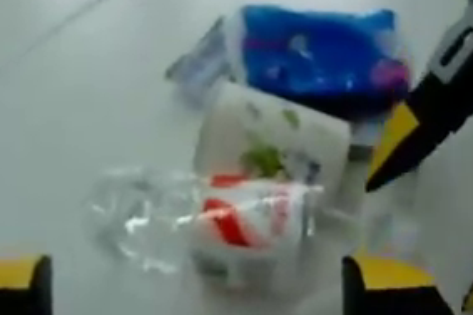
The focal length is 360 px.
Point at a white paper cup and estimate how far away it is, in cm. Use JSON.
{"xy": [256, 134], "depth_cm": 18.8}
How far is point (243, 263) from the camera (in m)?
0.149
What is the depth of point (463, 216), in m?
0.179
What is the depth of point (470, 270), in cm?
15.1
